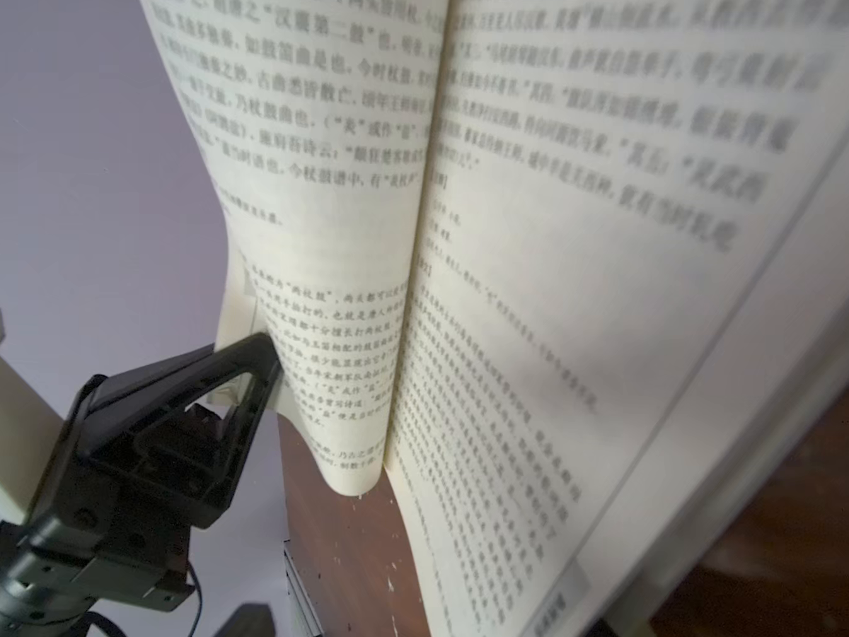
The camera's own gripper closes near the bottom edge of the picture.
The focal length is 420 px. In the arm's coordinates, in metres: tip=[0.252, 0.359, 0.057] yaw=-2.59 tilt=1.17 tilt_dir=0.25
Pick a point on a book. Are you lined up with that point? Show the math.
Book: pixel (593, 221)
Where the gripper would land if lowered straight down: (547, 572)
Error right in the picture ~ 0.009 m
Error up in the picture ~ 0.080 m
Picture right, in the arm's axes = (cos(yaw), sin(yaw)) = (cos(-2.59), sin(-2.59)) = (-0.852, -0.524)
Picture up, in the arm's axes = (-sin(yaw), cos(yaw)) = (0.524, -0.852)
Move = error right * picture right + error up * picture up = 0.009 * (-0.852, -0.524) + 0.080 * (0.524, -0.852) = (0.034, -0.073) m
New position = tip + move = (0.252, 0.359) + (0.034, -0.073) = (0.286, 0.286) m
Length of the move = sqrt(0.034**2 + (-0.073)**2) = 0.081 m
Lined up (within 0.02 m)? 0.081 >= 0.02, so no
